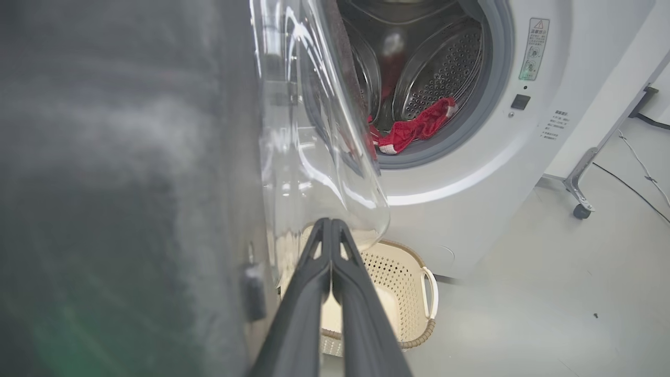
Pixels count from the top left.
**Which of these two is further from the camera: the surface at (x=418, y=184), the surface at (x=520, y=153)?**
surface at (x=418, y=184)

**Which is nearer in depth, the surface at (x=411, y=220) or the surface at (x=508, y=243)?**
surface at (x=411, y=220)

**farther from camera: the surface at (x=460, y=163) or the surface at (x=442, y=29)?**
surface at (x=442, y=29)

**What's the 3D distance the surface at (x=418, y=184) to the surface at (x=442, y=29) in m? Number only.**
0.403

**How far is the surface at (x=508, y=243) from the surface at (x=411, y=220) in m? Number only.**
0.469

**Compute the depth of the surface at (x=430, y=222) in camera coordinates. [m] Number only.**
0.513

